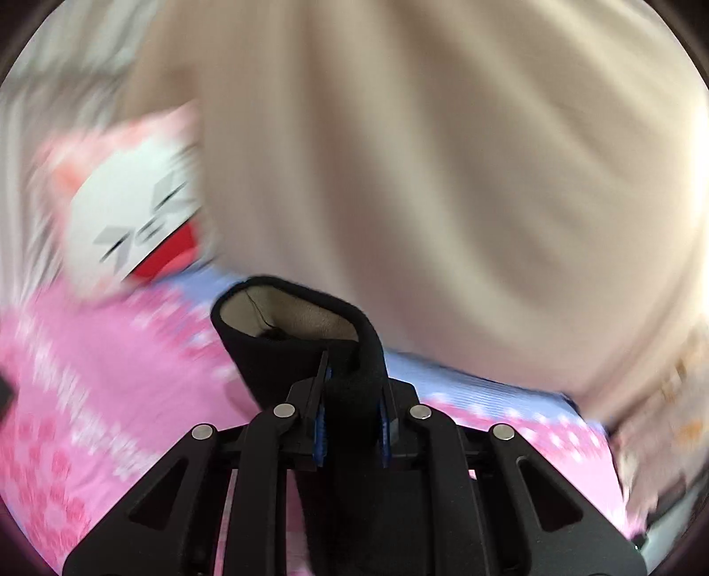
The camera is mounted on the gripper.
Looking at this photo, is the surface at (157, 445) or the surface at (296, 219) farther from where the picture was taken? surface at (296, 219)
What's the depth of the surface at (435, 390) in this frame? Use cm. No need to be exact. 48
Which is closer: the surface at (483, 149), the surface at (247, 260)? surface at (483, 149)
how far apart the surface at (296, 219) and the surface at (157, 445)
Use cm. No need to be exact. 40
